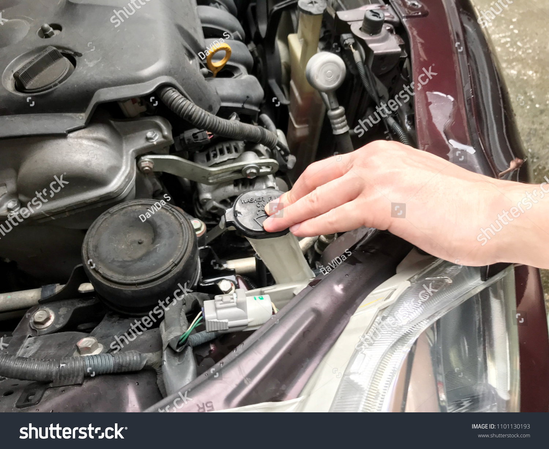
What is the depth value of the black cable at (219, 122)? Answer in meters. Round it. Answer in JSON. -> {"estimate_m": 0.43}
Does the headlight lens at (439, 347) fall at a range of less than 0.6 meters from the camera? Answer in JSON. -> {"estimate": true}
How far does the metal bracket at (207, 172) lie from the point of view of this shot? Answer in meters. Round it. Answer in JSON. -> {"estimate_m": 0.47}
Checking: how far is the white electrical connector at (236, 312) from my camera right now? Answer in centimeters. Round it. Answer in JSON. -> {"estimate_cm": 35}
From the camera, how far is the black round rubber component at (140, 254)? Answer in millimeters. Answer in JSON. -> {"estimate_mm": 382}
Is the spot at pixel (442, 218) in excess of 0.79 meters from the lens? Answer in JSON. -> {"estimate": false}
